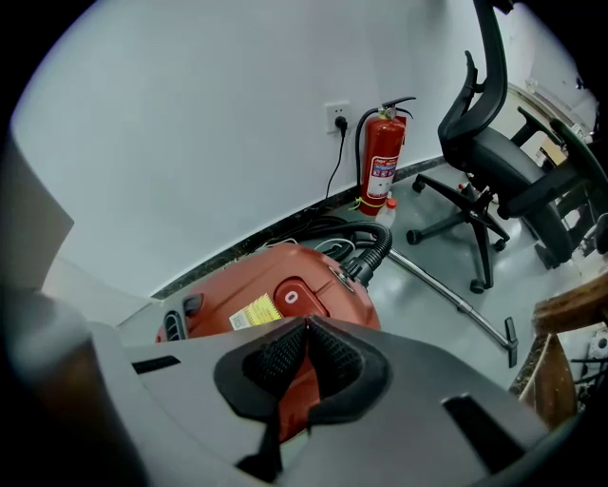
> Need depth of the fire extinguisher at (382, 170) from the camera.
~18.2 inches
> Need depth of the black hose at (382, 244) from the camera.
~12.5 inches
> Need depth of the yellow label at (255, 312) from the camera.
~5.1 inches
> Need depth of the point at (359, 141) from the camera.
~18.0 inches
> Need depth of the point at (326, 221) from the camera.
~27.8 inches
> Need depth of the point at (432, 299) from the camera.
~18.1 inches
